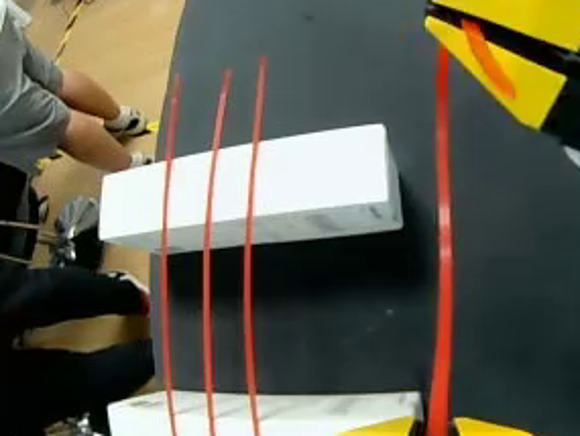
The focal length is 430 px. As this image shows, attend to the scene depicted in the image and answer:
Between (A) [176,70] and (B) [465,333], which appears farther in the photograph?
(A) [176,70]

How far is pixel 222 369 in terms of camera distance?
1.447 feet

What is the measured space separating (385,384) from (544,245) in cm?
20.2

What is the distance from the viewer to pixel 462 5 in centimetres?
10.7

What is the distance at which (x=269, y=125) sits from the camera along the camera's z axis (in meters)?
0.480

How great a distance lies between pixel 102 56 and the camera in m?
1.851

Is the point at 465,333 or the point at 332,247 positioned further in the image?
the point at 332,247

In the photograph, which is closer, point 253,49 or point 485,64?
point 485,64

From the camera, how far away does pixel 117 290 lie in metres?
1.206

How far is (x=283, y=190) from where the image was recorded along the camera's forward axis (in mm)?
333

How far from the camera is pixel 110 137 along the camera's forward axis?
1.313 meters

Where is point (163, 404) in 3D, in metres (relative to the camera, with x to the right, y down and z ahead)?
(-0.130, 0.167, 0.370)

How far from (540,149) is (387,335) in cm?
23.9

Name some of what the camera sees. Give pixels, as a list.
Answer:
- red tape (442,241)

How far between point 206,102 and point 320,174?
10.19 inches

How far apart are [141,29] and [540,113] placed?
202.9 centimetres

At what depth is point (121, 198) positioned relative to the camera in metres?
0.392

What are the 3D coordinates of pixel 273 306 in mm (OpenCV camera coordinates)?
(-19, 88, 433)
